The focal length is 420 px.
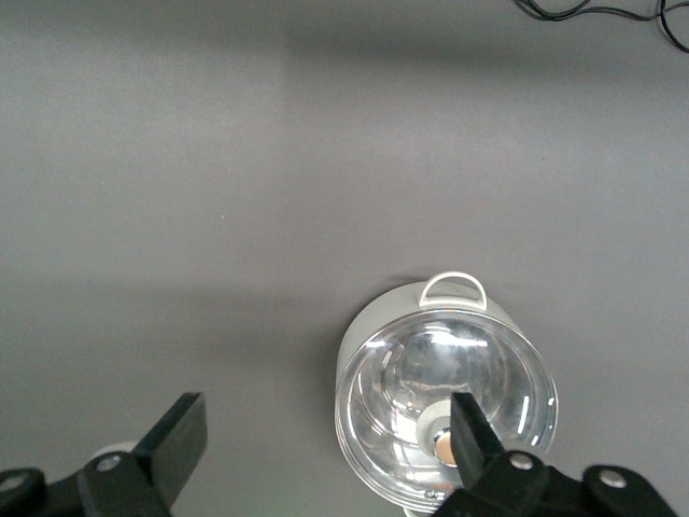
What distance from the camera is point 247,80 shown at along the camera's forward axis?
20.54 inches

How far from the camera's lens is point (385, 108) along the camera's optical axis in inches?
20.60

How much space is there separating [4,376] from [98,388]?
13.8 centimetres

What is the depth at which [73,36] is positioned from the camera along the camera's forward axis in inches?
20.41

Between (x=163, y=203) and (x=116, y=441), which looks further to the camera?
(x=116, y=441)

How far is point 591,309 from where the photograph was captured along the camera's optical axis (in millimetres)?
560

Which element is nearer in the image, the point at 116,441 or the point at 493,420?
the point at 493,420

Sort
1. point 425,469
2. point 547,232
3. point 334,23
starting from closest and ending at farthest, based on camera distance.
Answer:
1. point 425,469
2. point 334,23
3. point 547,232

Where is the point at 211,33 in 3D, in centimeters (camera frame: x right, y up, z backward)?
(-16.9, 28.1, -51.4)

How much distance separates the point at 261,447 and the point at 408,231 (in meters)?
0.382

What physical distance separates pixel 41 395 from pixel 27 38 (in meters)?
0.488

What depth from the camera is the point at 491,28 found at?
19.86 inches

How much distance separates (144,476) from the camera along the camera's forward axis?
0.353 feet

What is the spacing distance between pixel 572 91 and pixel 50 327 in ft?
2.527

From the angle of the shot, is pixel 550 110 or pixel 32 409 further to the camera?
pixel 32 409

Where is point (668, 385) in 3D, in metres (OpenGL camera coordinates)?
(0.447, -0.174, -0.575)

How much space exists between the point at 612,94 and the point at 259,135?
44.3 cm

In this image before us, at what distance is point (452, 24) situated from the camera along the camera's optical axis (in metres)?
0.505

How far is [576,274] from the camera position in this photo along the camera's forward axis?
1.812ft

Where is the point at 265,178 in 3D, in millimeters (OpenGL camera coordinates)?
(-107, 106, -542)

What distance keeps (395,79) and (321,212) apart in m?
0.191

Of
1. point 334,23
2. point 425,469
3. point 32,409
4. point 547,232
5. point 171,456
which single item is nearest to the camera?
point 171,456

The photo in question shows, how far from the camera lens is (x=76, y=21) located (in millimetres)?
515
